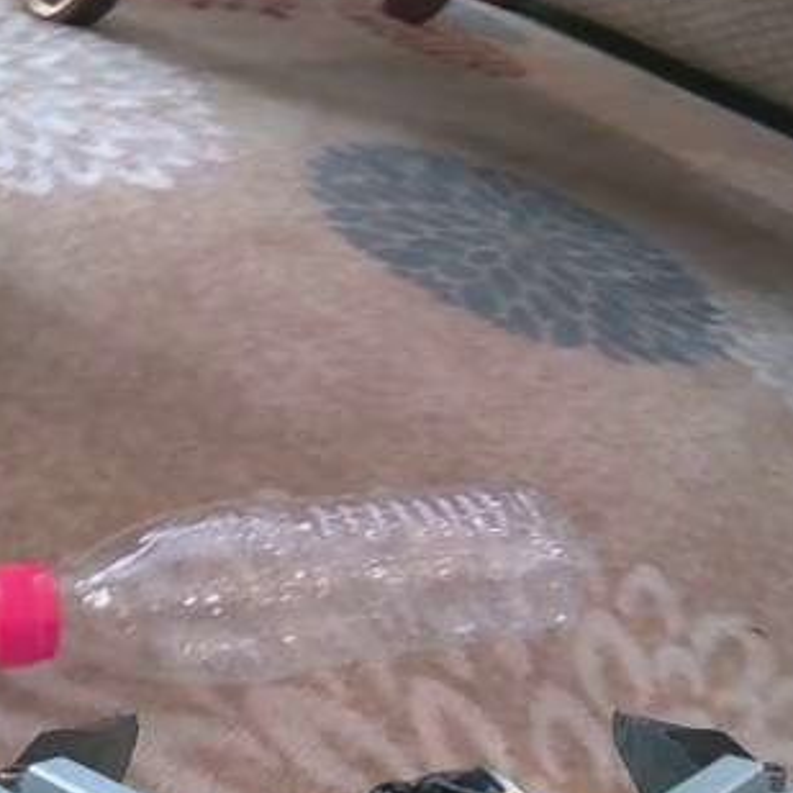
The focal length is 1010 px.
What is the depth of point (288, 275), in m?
0.647
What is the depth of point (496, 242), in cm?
81.8
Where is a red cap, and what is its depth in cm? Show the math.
Pixel: (19, 591)
Edges: (20, 563), (20, 665)
Size in the image = 665 − 563 = 102 px
Real size ≈ 3.2 cm
Distance = focal length × real size / size in the image = 1010 × 3.2 / 102 = 31.7 cm
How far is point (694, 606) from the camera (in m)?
0.489
